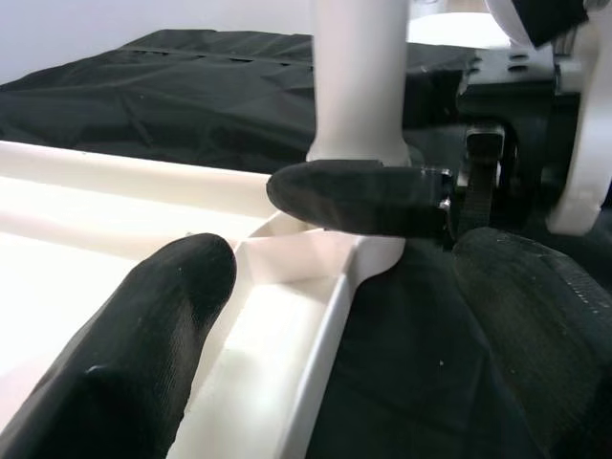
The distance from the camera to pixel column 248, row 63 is 42.4 cm.
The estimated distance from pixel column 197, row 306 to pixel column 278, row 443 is 6.1 cm.
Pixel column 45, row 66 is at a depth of 43.3 cm.
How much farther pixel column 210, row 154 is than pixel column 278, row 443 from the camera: 17.4 cm.
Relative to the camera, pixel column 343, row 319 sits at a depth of 15.7 cm.
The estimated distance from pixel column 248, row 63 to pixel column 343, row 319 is 35.4 cm.
